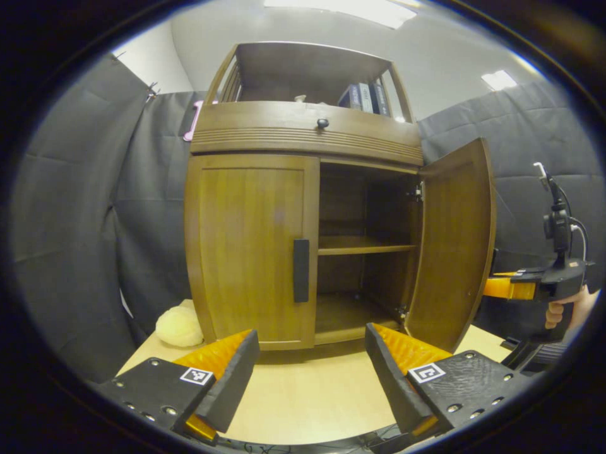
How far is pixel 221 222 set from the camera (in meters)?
0.371

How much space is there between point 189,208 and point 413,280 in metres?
0.585

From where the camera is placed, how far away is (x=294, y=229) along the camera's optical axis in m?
0.400

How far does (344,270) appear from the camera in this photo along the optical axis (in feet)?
2.839

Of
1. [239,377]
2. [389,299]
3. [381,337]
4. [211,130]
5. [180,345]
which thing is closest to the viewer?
[239,377]

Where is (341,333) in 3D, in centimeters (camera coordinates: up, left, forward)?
(-35.7, -11.3, 51.3)

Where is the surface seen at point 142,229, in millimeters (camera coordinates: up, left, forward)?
(-7, 777, 749)

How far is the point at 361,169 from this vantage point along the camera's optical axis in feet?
1.622

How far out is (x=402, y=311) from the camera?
20.11 inches

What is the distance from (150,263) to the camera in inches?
30.08

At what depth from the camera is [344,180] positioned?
82.7 cm

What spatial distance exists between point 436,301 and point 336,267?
0.520 meters

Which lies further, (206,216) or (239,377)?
(206,216)

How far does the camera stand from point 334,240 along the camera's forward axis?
0.569 m

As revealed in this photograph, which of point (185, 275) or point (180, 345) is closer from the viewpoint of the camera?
point (180, 345)

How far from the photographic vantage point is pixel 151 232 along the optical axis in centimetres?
77.3

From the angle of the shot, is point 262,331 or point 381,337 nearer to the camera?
point 381,337

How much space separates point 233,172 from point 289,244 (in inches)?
7.81

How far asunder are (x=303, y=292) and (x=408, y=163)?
0.450m

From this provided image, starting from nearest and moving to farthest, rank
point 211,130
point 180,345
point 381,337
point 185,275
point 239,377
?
point 239,377, point 381,337, point 211,130, point 180,345, point 185,275

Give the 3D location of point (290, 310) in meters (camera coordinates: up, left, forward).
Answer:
(-0.212, 0.030, 0.416)

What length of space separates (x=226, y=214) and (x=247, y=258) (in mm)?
109

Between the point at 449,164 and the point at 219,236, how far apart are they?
0.511 meters
